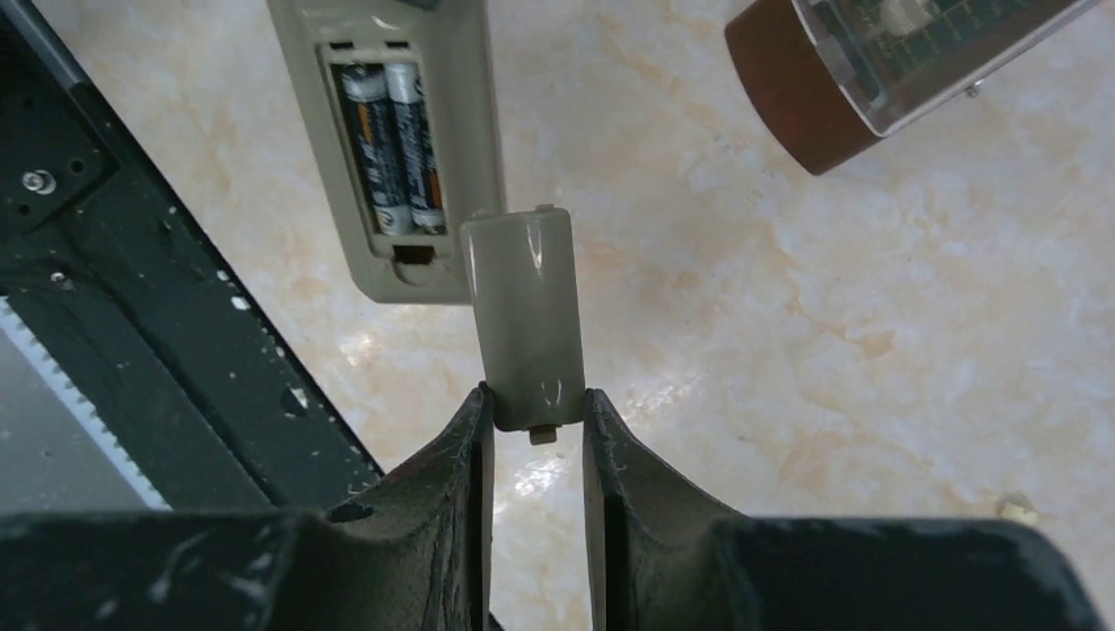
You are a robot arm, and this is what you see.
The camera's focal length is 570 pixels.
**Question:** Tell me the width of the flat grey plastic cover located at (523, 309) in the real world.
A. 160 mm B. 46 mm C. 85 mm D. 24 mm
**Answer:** D

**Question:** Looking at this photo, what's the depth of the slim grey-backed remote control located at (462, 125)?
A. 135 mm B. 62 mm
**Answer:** A

